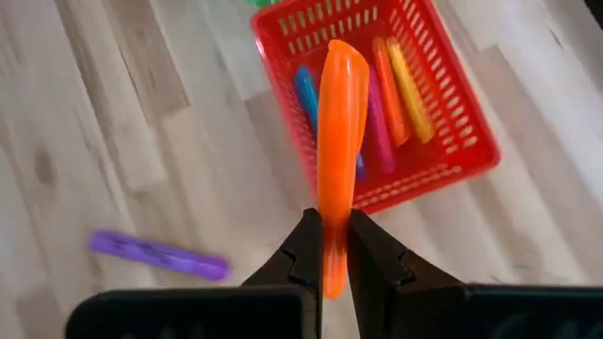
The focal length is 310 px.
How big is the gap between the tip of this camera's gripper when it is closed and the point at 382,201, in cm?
8.9

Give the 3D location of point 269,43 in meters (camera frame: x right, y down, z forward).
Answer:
(-0.026, -0.089, 0.217)

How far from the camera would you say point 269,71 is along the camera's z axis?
0.200m

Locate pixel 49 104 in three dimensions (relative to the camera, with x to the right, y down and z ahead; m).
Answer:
(-0.244, -0.062, 0.286)

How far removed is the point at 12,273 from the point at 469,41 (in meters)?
0.444

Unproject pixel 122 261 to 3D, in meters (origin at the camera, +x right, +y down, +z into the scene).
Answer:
(-0.160, 0.080, 0.263)

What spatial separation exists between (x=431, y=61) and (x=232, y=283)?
0.227 m

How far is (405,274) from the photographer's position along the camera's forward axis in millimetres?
63

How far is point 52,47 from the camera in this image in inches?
11.46

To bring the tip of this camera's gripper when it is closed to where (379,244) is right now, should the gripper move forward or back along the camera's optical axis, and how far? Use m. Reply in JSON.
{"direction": "back", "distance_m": 0.032}

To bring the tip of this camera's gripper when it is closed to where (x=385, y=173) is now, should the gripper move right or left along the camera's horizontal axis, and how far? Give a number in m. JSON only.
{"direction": "right", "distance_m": 0.050}

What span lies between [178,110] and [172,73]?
0.114ft

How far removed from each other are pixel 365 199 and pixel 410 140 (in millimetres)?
61

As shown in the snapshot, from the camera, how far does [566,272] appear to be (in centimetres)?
22.0

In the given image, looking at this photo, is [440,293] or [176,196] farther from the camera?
[176,196]

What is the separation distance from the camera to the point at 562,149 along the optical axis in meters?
0.227

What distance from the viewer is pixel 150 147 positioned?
0.269m

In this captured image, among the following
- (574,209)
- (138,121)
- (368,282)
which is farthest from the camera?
(138,121)

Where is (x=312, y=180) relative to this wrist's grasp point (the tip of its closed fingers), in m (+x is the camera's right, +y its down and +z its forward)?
(-0.007, -0.012, 0.083)

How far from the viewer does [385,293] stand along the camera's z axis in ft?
0.203

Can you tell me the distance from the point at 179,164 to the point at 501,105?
26.7 centimetres

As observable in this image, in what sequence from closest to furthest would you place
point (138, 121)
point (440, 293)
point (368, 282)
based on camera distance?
point (440, 293)
point (368, 282)
point (138, 121)

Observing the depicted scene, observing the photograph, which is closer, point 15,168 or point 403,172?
point 403,172

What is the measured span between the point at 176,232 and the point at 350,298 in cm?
15.4

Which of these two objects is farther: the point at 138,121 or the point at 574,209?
the point at 138,121

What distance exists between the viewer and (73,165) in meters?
0.277

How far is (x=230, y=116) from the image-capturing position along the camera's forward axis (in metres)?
0.262
